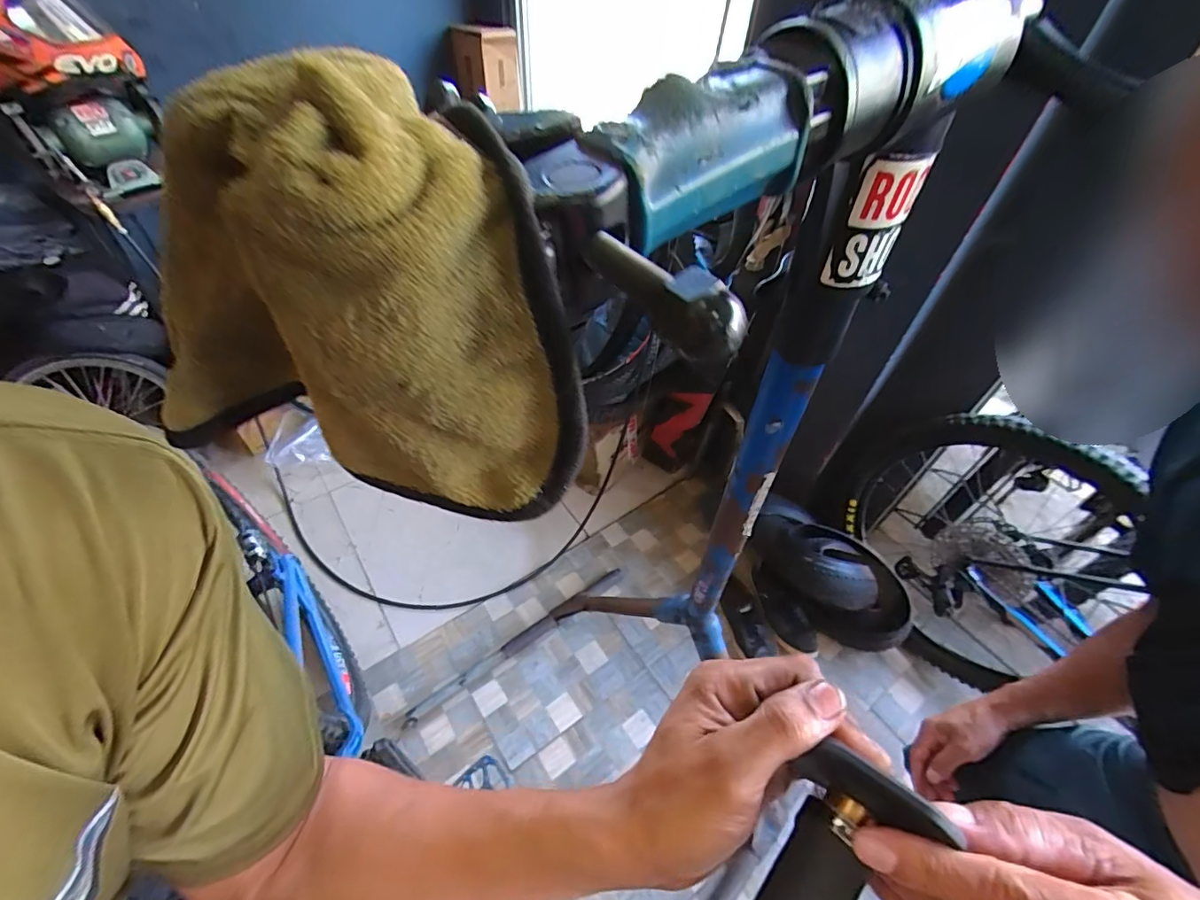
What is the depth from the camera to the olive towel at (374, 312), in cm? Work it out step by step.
Edge pixels: (371, 52), (374, 486)
Physical size across the line of sight ≈ 13.4 cm
Apparent size = √((374 − 371)² + (486 − 52)²) = 434 px
Focal length ≈ 510 px
Depth = focal length × physical size ÷ apparent size = 510 × 13.4 ÷ 434 = 15.7 cm
